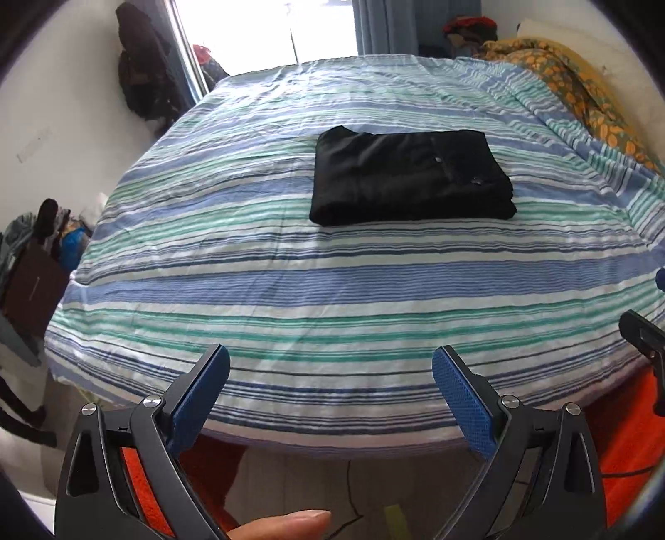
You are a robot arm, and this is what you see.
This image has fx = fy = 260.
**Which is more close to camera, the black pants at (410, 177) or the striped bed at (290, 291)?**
the striped bed

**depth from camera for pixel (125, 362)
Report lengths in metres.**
0.271 metres

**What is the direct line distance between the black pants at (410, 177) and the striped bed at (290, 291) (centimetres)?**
25.9 centimetres

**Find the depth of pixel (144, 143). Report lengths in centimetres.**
171.2 centimetres

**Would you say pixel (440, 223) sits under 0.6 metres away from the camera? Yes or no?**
yes

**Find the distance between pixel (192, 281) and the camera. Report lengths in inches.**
13.6 inches

